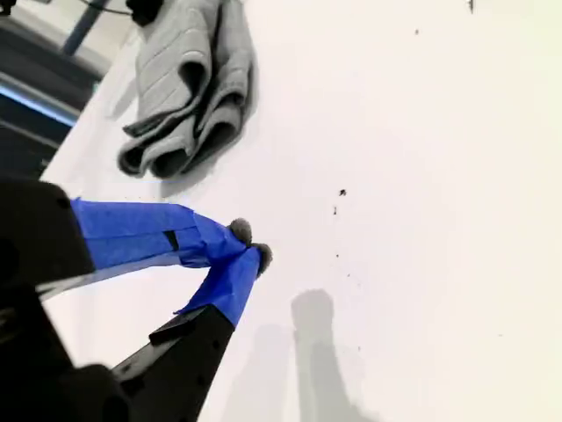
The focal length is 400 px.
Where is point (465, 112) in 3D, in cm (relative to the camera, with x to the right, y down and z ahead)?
(6.2, -3.4, 13.6)

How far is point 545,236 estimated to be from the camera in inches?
4.19

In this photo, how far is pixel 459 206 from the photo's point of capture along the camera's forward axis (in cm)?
12.7

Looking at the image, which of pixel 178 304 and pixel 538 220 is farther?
pixel 178 304

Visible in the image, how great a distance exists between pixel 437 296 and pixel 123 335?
0.19m

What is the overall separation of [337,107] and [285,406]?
4.99 inches

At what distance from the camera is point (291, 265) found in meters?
0.17

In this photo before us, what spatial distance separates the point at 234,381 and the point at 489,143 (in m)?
0.13

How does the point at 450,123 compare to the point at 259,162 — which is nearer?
the point at 450,123

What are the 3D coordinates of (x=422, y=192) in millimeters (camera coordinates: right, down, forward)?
(48, -6, 137)

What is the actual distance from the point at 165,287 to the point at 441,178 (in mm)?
162

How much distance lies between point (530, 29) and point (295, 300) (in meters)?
0.13

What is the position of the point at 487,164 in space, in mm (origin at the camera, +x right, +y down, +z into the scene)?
(63, -14, 124)

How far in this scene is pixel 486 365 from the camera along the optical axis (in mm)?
106

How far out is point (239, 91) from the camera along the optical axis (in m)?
0.23

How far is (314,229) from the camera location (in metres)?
0.17

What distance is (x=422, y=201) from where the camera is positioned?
0.445 ft

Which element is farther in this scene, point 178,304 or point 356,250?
point 178,304

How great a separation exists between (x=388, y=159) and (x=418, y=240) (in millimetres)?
35

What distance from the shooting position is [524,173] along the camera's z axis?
0.12m

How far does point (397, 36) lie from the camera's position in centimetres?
17.2
